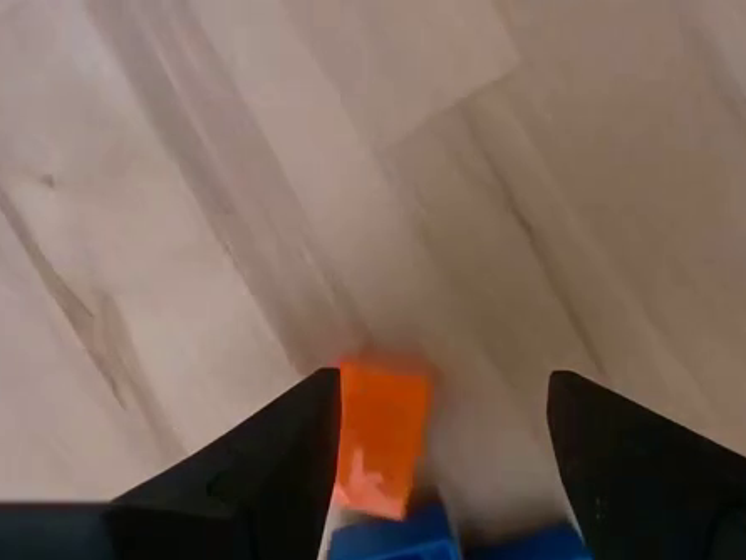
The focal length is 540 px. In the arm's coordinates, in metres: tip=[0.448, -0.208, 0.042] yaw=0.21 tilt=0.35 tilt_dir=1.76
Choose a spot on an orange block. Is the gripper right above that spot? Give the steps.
Orange block: pixel (384, 388)
Going straight down, the gripper lands at: (433, 373)
Error right in the picture ~ -0.013 m
Error up in the picture ~ 0.000 m
Picture right, in the arm's axes = (cos(yaw), sin(yaw)) = (cos(0.21), sin(0.21)) = (0.978, 0.208)
Picture up, in the arm's axes = (-sin(yaw), cos(yaw)) = (-0.208, 0.978)
Move = error right * picture right + error up * picture up = -0.013 * (0.978, 0.208) + 0.000 * (-0.208, 0.978) = (-0.013, -0.003) m
Goal = tip + move = (0.448, -0.208) + (-0.013, -0.003) = (0.435, -0.211) m
Distance to move = sqrt((-0.013)**2 + (-0.003)**2) = 0.013 m
Lined up (within 0.02 m)? 0.013 < 0.02, so yes
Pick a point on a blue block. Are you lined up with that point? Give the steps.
Blue block: pixel (391, 559)
Going straight down, the gripper lands at: (433, 373)
Error right in the picture ~ -0.012 m
Error up in the picture ~ -0.042 m
Picture right, in the arm's axes = (cos(yaw), sin(yaw)) = (cos(0.21), sin(0.21)) = (0.978, 0.208)
Picture up, in the arm's axes = (-sin(yaw), cos(yaw)) = (-0.208, 0.978)
Move = error right * picture right + error up * picture up = -0.012 * (0.978, 0.208) + (-0.042) * (-0.208, 0.978) = (-0.003, -0.044) m
Goal = tip + move = (0.448, -0.208) + (-0.003, -0.044) = (0.445, -0.252) m
Distance to move = sqrt((-0.003)**2 + (-0.044)**2) = 0.044 m
Lined up (within 0.02 m)? 0.044 >= 0.02, so no
